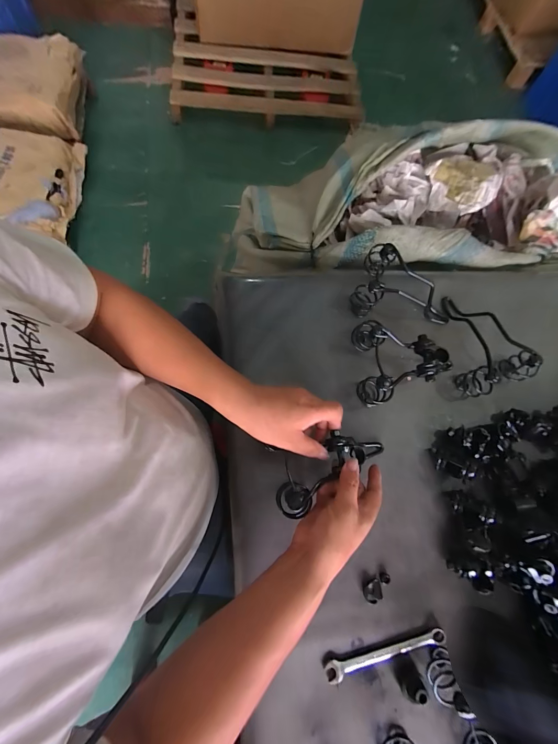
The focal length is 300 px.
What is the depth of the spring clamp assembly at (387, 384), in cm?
47.4
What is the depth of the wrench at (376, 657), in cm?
39.0
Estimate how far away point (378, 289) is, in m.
0.474
